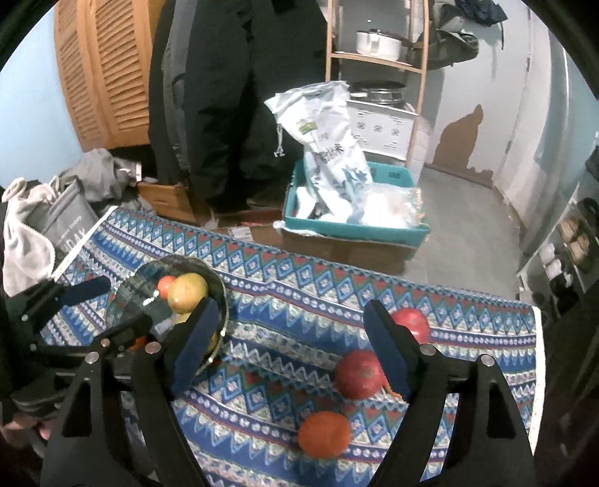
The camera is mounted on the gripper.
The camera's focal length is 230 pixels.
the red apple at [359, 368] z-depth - 242 millimetres.
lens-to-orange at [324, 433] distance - 190 millimetres.
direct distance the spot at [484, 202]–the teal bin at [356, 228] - 1335 millimetres.
